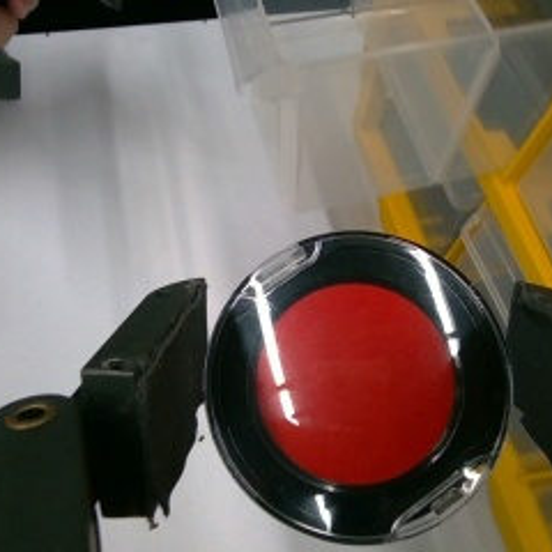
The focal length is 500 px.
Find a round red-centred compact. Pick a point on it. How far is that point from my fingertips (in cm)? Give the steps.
Where the fingertips would meet: pixel (346, 305), depth: about 11.2 cm
Round red-centred compact: pixel (359, 380), depth: about 8.4 cm
Forward = object depth - fingertip depth = 8.4 - 11.2 = -2.8 cm
Right of the fingertips: about 0.0 cm
Down from the fingertips: about 1.1 cm
Straight-line distance = sqrt(forward^2 + right^2 + down^2) = sqrt((-2.8)^2 + 0.0^2 + 1.1^2) = 3.0 cm
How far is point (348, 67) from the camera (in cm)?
14.6
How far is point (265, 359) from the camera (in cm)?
8.5
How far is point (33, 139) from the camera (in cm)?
35.7
